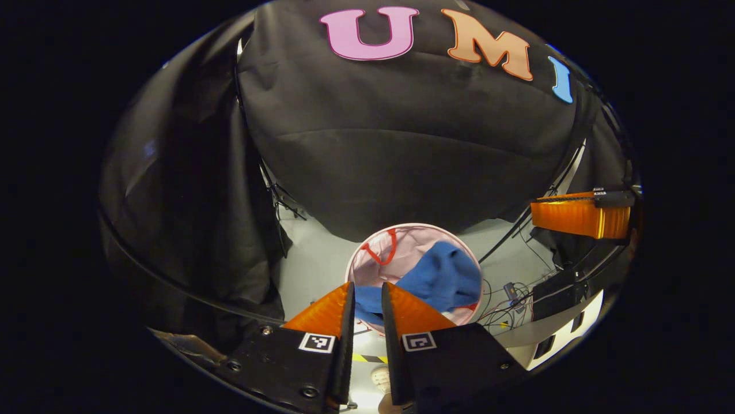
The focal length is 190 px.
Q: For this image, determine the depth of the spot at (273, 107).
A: 49.6 centimeters, roughly.
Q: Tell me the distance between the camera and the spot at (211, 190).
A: Estimated at 50.3 centimeters.
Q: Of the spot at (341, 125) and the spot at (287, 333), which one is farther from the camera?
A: The spot at (341, 125) is farther.
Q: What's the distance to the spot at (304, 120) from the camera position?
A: Maybe 53.6 centimeters.
